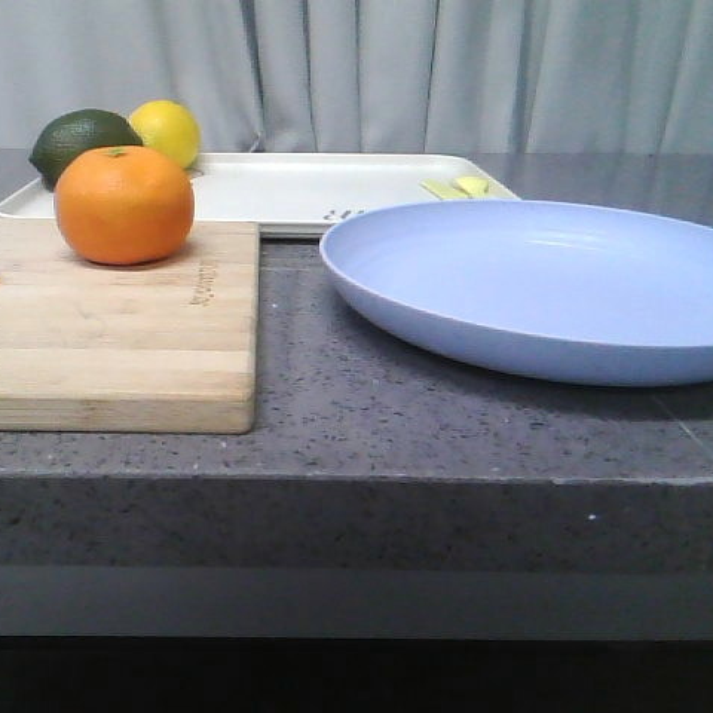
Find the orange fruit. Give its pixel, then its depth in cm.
(118, 205), 36.2 cm
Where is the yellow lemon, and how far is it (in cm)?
(164, 127), 63.8 cm
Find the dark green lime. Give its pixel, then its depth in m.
(70, 135), 0.584 m
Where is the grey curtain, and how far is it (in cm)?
(254, 76), 80.1 cm
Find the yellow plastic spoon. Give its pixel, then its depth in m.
(473, 186), 0.601 m
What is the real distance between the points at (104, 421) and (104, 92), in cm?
64.4
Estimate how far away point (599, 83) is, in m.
0.81
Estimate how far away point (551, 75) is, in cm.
79.0
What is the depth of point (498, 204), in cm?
46.0
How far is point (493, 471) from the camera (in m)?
0.24
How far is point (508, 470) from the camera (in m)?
0.24
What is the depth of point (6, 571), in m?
0.28
